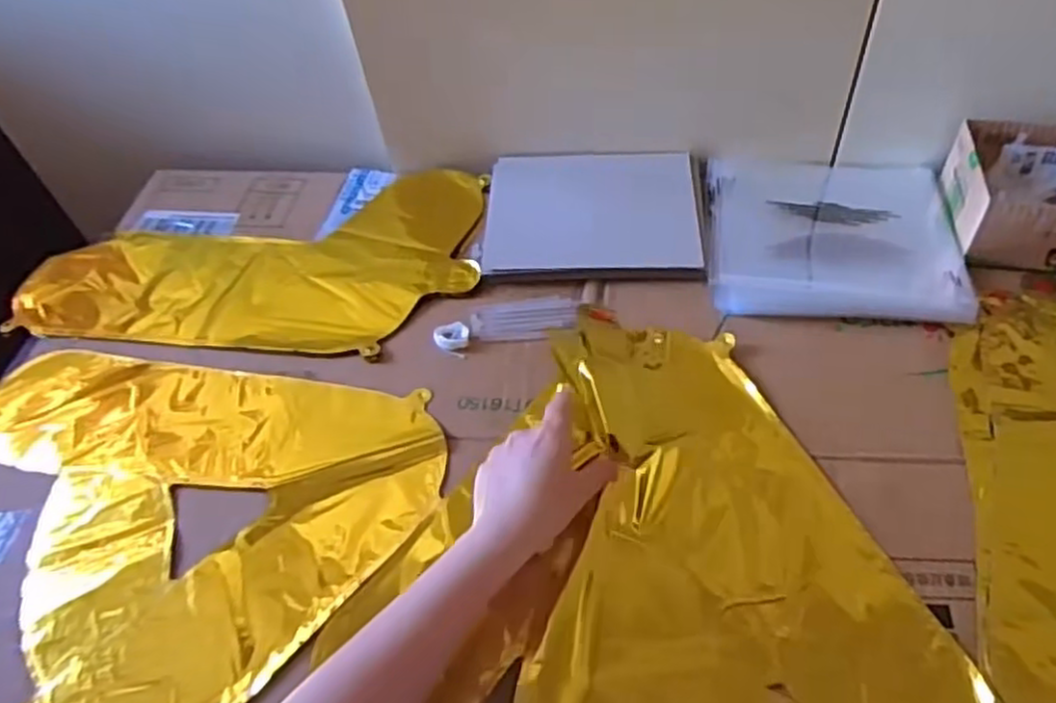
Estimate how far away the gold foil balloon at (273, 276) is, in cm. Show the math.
Edge pixels: (0, 329), (473, 230)
Physical span ≈ 44.6 cm
Apparent span = sqrt((473 - 0)^2 + (329 - 230)^2) = 483 px
Focal length ≈ 740 px
Depth = focal length * physical span / apparent span = 740 * 44.6 / 483 = 68.3 cm
